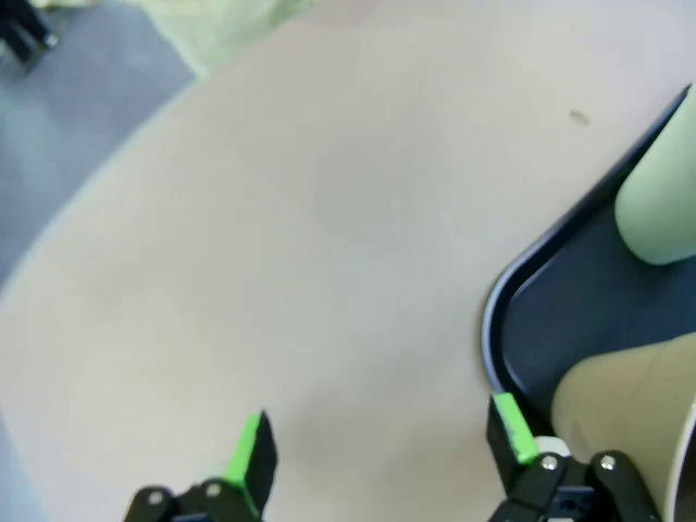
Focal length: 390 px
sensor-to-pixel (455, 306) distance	9.2in
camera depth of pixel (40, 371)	11.7in
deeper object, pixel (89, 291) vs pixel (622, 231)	Pixel (89, 291)
